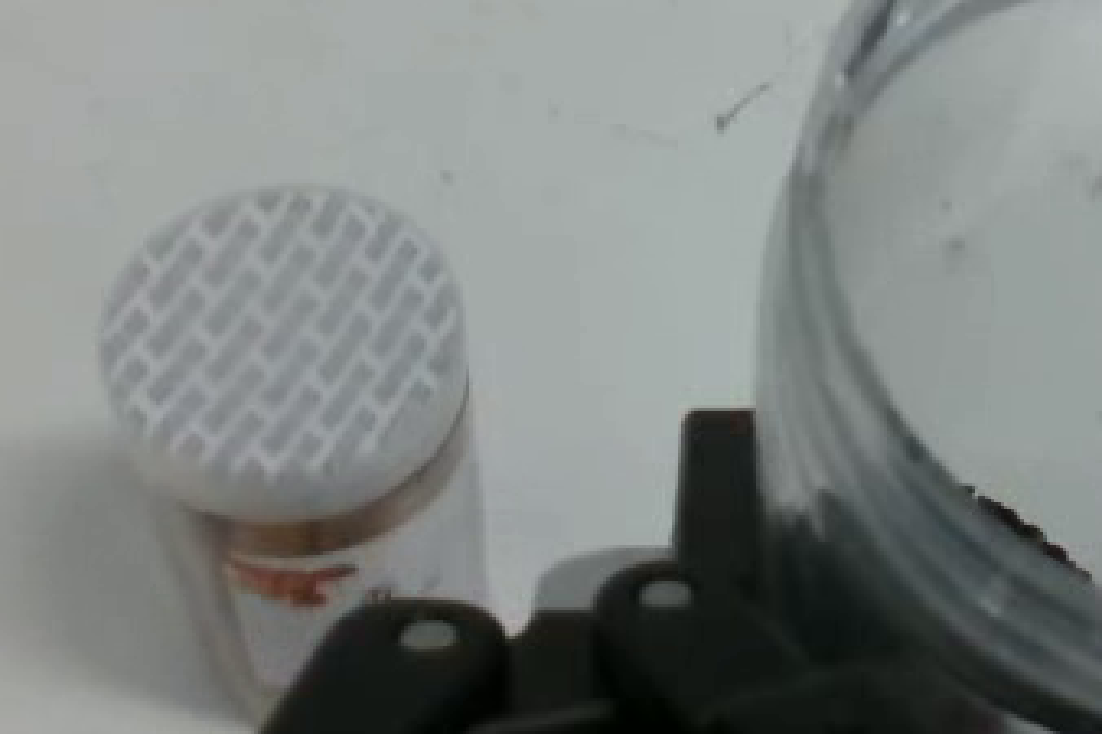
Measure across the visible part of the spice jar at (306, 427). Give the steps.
Actual span ~ 5.8 cm
Opposite edges: (155, 491), (464, 361)
Span in pixels = sqrt((464 - 155)**2 + (491 - 361)**2) = 335 px
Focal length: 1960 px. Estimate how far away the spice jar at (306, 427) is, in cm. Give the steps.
Depth = focal length * actual span / span in pixels = 1960 * 5.8 / 335 = 33.9 cm
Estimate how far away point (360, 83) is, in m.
0.540
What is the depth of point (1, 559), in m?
0.452
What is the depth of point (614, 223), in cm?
51.7
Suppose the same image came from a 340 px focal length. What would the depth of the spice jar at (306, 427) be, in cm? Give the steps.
Depth = focal length * actual span / span in pixels = 340 * 5.8 / 335 = 5.9 cm
